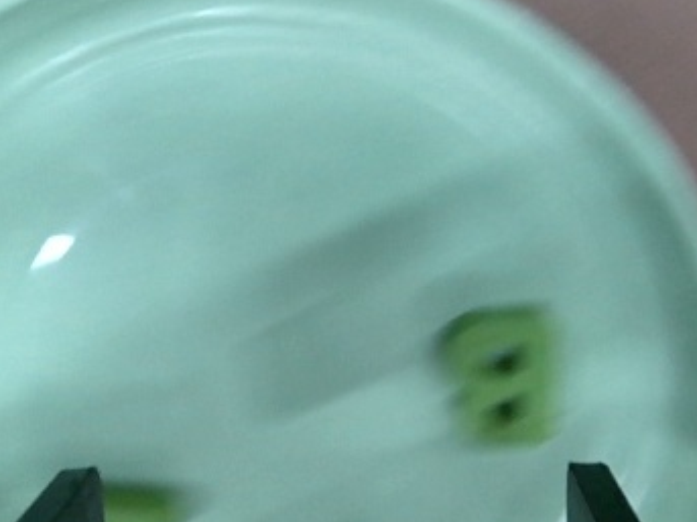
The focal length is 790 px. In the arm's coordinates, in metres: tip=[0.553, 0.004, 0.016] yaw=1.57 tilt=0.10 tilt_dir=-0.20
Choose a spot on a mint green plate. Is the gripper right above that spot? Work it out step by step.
Mint green plate: at (159, 224)
Where the gripper would land: (340, 432)
Error right in the image ≈ -0.037 m
Error up in the image ≈ 0.051 m
Image right, in the arm's axes = (cos(yaw), sin(yaw)) = (cos(1.57), sin(1.57)) = (0.001, 1.000)
Image up, in the arm's axes = (-sin(yaw), cos(yaw)) = (-1.000, 0.001)
Move = error right × image right + error up × image up = -0.037 × (0.001, 1.000) + 0.051 × (-1.000, 0.001) = (-0.051, -0.037) m
Target = tip + move = (0.553, 0.004) + (-0.051, -0.037) = (0.502, -0.033) m
Length of the move = √((-0.051)² + (-0.037)²) = 0.063 m
Lined up (within 0.02 m)? 0.063 ≥ 0.02, so no
